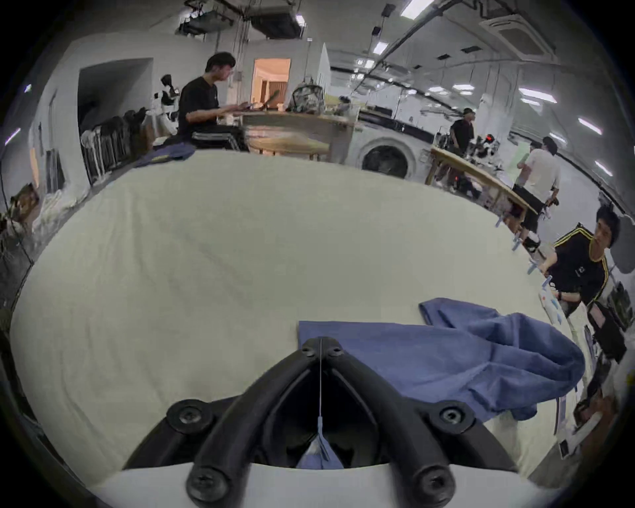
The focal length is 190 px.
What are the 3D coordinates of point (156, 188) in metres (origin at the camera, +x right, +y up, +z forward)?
(-0.480, 0.199, 0.405)

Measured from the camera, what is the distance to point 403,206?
0.551 m

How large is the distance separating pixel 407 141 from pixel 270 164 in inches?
39.29

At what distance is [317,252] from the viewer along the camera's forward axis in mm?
332

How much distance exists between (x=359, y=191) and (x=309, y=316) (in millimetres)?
451

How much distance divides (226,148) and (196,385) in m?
1.459

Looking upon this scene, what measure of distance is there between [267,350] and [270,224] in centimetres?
24.2

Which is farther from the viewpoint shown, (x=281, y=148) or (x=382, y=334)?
(x=281, y=148)

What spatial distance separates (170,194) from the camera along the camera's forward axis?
390 mm

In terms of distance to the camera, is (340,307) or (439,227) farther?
(439,227)

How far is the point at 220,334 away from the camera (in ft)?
0.651

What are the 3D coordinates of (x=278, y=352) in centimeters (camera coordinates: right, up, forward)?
(-4.6, -11.6, 20.0)

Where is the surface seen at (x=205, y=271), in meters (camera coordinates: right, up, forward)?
(-0.172, -0.026, 0.256)

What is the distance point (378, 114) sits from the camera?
38.23 inches

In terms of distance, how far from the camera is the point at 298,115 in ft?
3.559

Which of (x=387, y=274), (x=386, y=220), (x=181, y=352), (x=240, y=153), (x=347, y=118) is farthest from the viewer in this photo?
(x=347, y=118)

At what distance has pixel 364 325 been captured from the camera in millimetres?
210

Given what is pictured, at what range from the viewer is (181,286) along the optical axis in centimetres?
22.8

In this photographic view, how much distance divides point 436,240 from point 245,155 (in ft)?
2.579

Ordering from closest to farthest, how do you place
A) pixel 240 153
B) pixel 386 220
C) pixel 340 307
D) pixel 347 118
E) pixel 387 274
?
1. pixel 340 307
2. pixel 387 274
3. pixel 386 220
4. pixel 240 153
5. pixel 347 118

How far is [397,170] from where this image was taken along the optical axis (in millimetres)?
1248

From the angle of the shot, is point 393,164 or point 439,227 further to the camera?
point 393,164

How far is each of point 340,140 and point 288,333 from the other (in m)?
1.445
